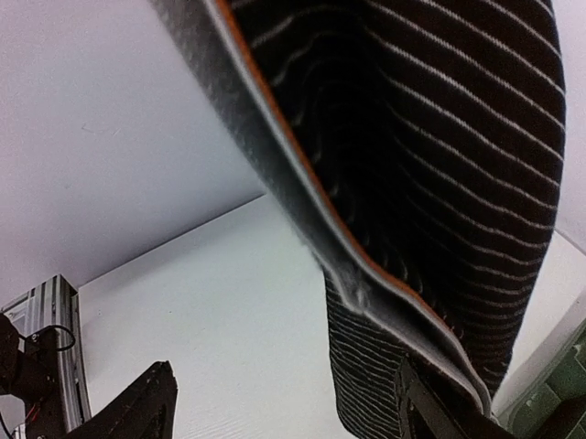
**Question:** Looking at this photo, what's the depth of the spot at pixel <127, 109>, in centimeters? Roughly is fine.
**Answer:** Roughly 37cm.

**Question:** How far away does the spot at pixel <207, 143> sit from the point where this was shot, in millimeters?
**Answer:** Roughly 455mm.

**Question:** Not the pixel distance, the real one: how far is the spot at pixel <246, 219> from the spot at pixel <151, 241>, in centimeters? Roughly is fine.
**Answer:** Roughly 17cm.

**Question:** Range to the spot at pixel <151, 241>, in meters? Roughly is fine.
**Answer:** Roughly 0.50m.

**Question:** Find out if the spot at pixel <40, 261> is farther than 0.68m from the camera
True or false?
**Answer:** False.

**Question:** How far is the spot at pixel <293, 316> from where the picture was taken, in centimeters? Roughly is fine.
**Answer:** Roughly 37cm.

